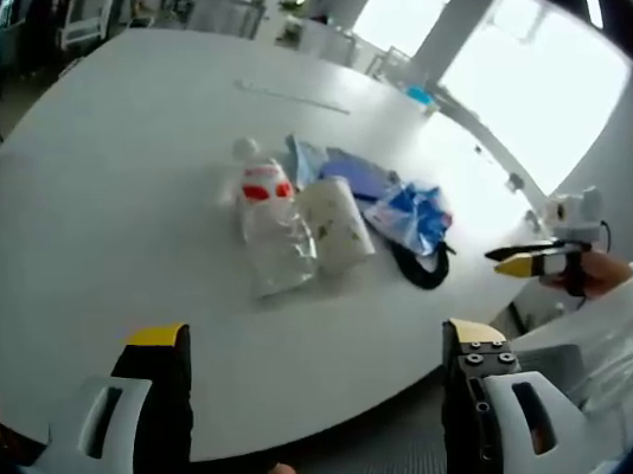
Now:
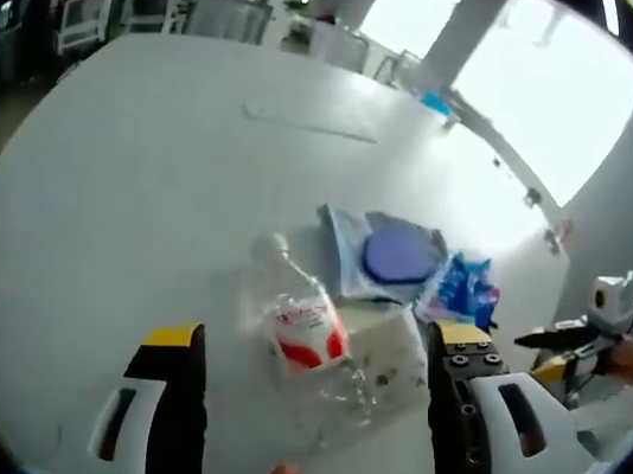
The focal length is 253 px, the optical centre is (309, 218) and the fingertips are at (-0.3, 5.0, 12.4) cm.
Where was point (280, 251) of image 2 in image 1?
[253, 150]
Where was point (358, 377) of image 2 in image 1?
[301, 222]
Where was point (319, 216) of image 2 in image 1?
[287, 145]
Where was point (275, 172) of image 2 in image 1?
[257, 121]
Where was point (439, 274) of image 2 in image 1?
[390, 195]
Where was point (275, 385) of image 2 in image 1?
[238, 241]
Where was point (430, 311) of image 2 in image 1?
[380, 217]
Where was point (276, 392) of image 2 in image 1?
[238, 246]
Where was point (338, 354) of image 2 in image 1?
[284, 195]
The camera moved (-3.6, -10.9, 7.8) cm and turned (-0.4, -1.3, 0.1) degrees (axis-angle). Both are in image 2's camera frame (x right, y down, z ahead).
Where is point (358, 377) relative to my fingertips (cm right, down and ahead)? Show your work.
Match in image 1: (301, 222)
Lens distortion: too large to triangulate
Depth ≈ 15.0 cm
Right of the camera ≈ 3.5 cm
Down from the camera ≈ 11.2 cm
From the fingertips = (right, down, depth) - fingertips = (3.5, 11.2, 15.0) - (-0.3, 5.0, 12.4) = (3.8, 6.2, 2.6) cm
Between the fingers? no
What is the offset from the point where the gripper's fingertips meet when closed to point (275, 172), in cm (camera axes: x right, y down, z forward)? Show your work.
Match in image 1: (257, 121)
Lens distortion: too large to triangulate
Depth ≈ 32.5 cm
Right of the camera = (x - centre x) * depth / focal length = (275 - 309) * 32.5 / 253 = -4.4 cm
Down from the camera = (y - centre y) * depth / focal length = (172 - 218) * 32.5 / 253 = -5.9 cm
From the fingertips = (right, down, depth) - fingertips = (-4.4, -5.9, 32.5) - (-0.3, 5.0, 12.4) = (-4.1, -10.9, 20.1) cm
Between the fingers? no
